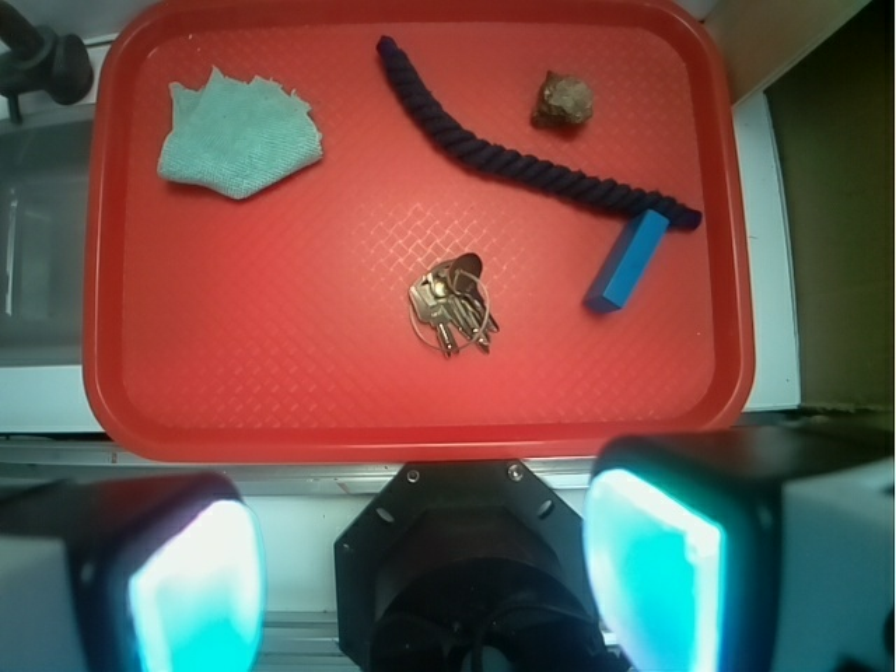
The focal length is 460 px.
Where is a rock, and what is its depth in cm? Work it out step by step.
Location: (563, 100)
Opposite edges: (538, 98), (592, 109)
Size in pixels = sqrt((592 - 538)^2 + (109 - 98)^2) = 55 px
Real size ≈ 3.3 cm
Distance = focal length * real size / size in pixels = 460 * 3.3 / 55 = 27.6 cm
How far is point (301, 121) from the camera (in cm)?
28.4
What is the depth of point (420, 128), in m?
0.296
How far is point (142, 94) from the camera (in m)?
0.301
